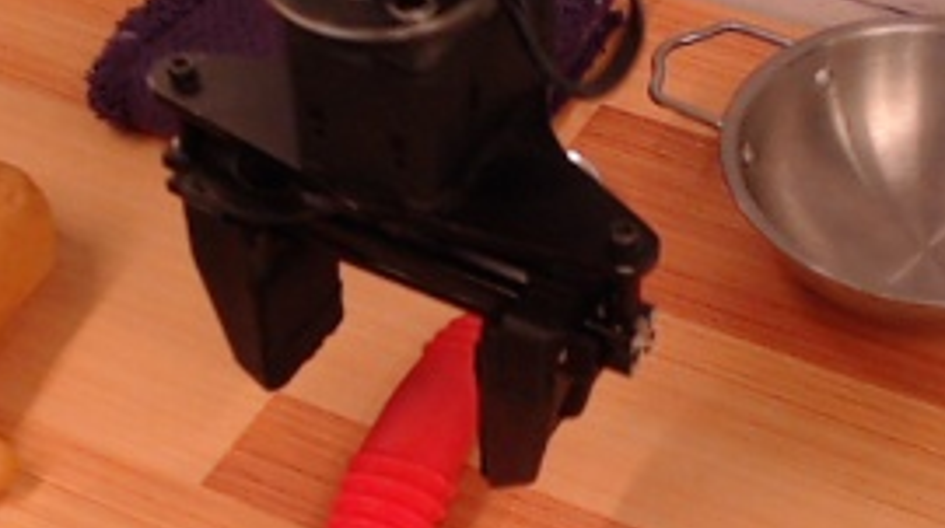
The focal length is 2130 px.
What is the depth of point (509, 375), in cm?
38.4
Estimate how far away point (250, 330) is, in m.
0.419
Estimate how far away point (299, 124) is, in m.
0.370
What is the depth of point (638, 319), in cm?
37.7
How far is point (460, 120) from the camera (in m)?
0.366
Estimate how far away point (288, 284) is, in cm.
41.9
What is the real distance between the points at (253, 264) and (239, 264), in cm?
0.3
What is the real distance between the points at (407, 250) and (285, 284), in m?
0.039
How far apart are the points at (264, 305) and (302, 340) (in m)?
0.022
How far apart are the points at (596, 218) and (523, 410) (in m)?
0.042
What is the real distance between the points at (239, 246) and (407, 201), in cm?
4.5
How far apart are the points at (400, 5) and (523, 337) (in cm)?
6.7
